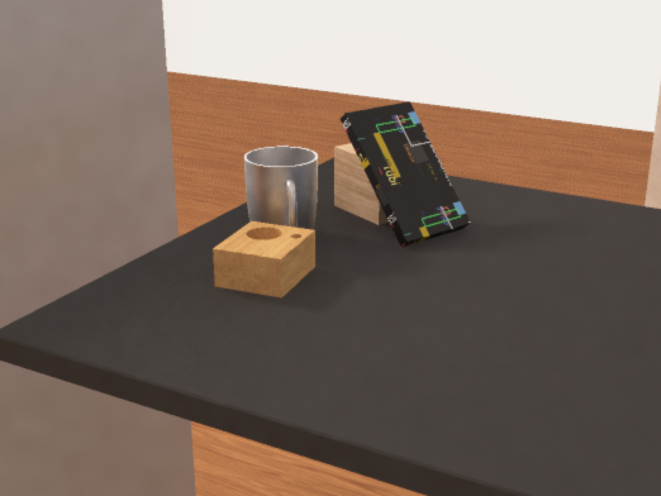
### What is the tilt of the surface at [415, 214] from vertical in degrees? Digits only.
42

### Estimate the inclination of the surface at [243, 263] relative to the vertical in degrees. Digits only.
0

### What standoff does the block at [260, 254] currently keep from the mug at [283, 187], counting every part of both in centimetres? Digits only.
0.9

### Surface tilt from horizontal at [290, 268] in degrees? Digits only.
90

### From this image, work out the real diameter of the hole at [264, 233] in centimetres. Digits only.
4.1

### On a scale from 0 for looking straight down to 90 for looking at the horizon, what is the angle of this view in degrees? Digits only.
68

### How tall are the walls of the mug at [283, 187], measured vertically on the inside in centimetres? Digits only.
10.6

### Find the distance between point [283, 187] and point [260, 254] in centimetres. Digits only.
13.0

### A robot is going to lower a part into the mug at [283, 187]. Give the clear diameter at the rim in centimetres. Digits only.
8.6

